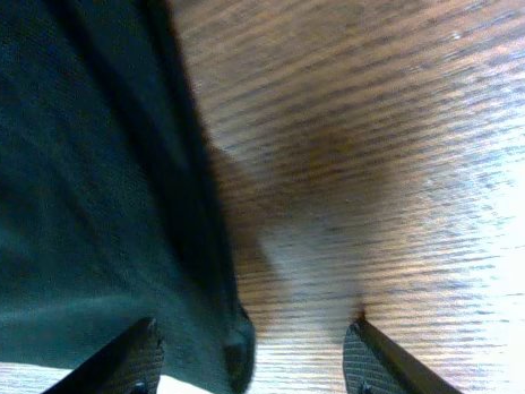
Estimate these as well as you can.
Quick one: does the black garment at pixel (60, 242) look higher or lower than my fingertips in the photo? Higher.
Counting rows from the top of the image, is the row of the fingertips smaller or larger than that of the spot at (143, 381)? Smaller.
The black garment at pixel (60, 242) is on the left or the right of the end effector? Left.
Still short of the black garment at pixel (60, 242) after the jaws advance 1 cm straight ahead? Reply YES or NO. YES.
